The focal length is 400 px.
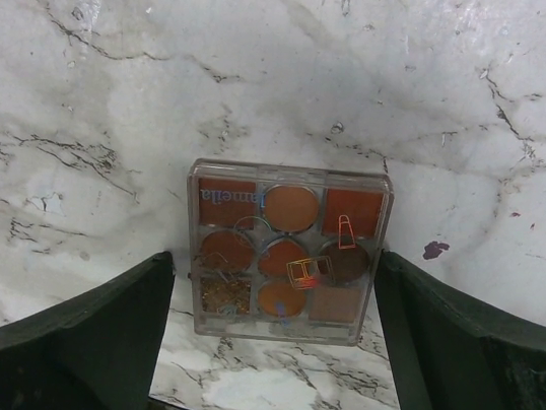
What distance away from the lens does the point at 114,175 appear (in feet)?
0.451

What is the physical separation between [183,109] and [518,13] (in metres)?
0.099

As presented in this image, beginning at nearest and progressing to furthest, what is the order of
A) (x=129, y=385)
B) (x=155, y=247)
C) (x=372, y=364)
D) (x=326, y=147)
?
1. (x=129, y=385)
2. (x=326, y=147)
3. (x=155, y=247)
4. (x=372, y=364)

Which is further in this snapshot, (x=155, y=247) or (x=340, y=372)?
(x=340, y=372)

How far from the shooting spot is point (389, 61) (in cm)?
11.4

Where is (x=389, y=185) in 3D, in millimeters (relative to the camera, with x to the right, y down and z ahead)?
(39, -7, 133)

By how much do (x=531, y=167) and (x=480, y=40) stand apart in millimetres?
47

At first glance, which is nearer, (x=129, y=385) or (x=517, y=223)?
(x=129, y=385)

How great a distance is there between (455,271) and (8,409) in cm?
14.1

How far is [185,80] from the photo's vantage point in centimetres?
12.0

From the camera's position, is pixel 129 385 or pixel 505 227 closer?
pixel 129 385

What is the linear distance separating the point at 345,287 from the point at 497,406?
0.088 m

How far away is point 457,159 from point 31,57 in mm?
134

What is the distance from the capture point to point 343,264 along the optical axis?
0.143 m

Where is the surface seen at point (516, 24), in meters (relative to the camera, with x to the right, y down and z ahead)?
(0.068, -0.050, 0.107)

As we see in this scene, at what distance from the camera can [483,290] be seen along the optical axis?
15.3cm

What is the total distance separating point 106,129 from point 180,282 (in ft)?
0.213

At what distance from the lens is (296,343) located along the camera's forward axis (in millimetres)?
174

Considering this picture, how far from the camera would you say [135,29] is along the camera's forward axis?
0.374 ft

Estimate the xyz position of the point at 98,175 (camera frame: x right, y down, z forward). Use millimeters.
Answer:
(-59, -10, 138)

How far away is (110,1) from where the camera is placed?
11.1cm

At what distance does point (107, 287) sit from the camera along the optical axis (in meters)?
0.108

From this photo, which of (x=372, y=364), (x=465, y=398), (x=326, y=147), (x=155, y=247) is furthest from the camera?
(x=372, y=364)
